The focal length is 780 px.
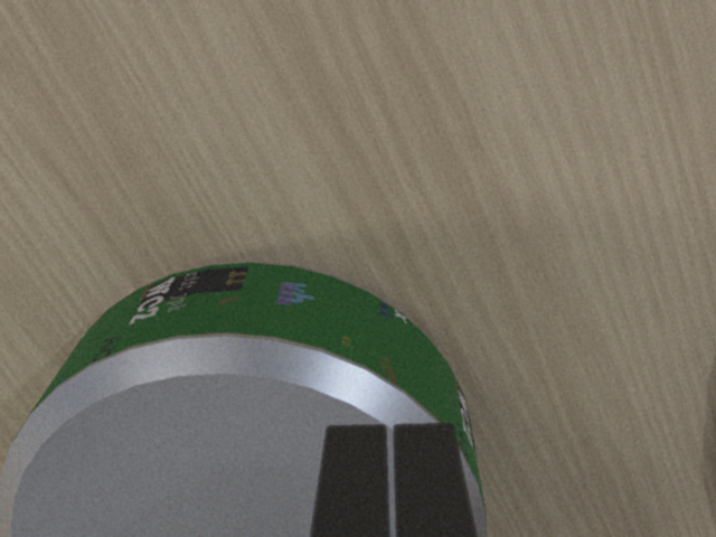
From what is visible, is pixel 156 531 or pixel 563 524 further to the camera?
pixel 563 524

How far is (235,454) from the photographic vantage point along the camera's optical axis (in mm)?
122

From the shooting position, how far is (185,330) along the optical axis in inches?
4.72

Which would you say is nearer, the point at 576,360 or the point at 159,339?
the point at 159,339

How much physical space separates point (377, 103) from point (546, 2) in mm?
32

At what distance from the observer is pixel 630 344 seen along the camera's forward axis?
0.15 m

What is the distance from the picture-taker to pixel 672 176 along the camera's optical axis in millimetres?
137

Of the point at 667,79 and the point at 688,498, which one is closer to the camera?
the point at 667,79

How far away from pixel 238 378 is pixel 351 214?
0.04 meters

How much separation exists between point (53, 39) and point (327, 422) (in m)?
0.08

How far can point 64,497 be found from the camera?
0.13 m

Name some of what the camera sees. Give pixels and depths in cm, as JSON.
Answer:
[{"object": "can", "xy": [222, 407], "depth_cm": 11.8}]

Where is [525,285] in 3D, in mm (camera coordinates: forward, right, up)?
(147, 32, -3)

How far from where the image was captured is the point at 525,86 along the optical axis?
0.13 meters

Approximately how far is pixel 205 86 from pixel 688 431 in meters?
0.12

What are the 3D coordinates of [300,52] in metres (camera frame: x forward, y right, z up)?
(0.129, -0.010, 0.036)

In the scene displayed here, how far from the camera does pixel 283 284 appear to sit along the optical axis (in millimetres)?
134

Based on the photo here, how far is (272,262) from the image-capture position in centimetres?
14.2
